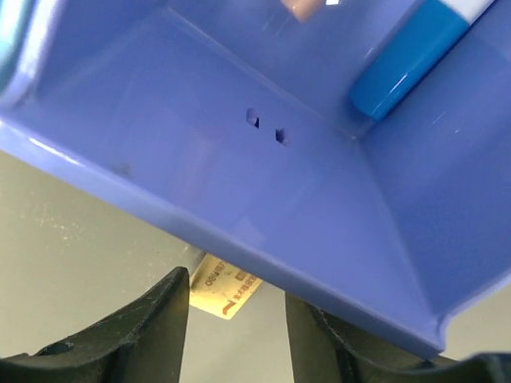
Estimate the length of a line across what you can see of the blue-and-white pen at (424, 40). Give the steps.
True size ≈ 1.2 cm
Edges: (406, 23), (441, 55)
Size in the image = √((441 − 406)² + (55 − 23)²) = 47 px
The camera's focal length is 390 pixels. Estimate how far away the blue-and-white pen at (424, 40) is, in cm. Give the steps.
Depth = focal length × true size ÷ size in the image = 390 × 1.2 ÷ 47 = 10.0 cm
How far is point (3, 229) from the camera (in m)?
0.157
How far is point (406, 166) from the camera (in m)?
0.094
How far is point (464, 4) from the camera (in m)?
0.091
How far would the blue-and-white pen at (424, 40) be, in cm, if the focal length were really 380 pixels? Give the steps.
Depth = focal length × true size ÷ size in the image = 380 × 1.2 ÷ 47 = 9.7 cm
